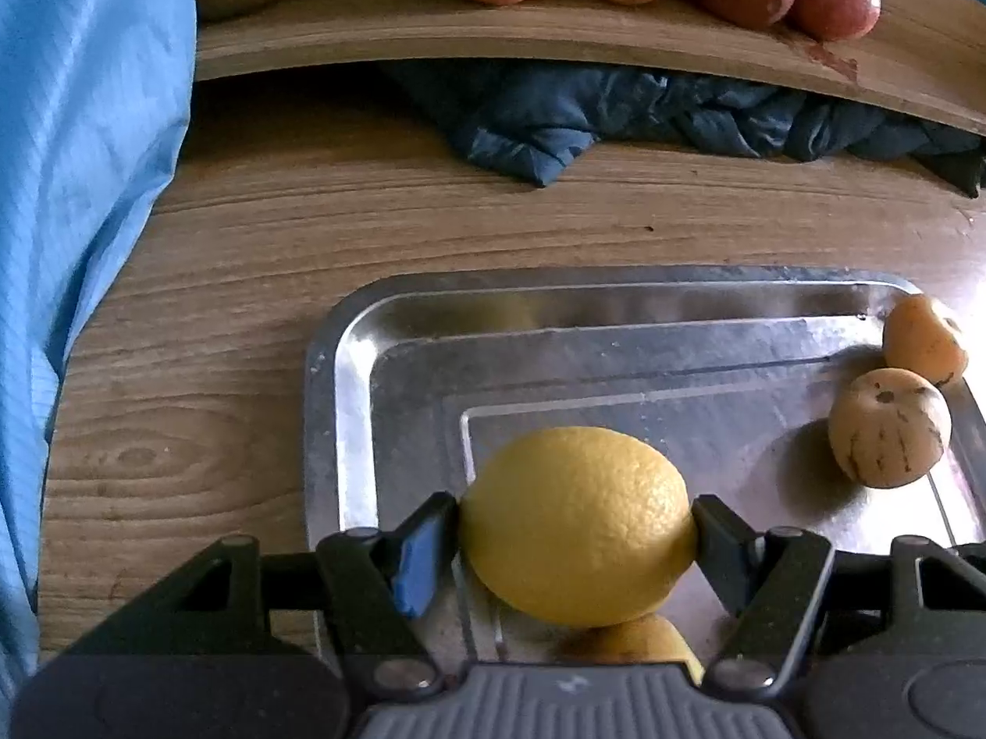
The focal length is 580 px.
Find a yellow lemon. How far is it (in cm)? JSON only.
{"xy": [575, 523], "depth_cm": 12.5}
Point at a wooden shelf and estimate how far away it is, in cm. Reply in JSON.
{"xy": [609, 38], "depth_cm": 25.5}
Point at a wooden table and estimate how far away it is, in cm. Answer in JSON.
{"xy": [203, 292], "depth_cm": 21.1}
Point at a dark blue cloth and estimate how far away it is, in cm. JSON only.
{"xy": [647, 117], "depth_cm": 29.9}
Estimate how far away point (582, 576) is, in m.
0.12
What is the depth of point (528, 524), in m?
0.13
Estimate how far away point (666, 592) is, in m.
0.13
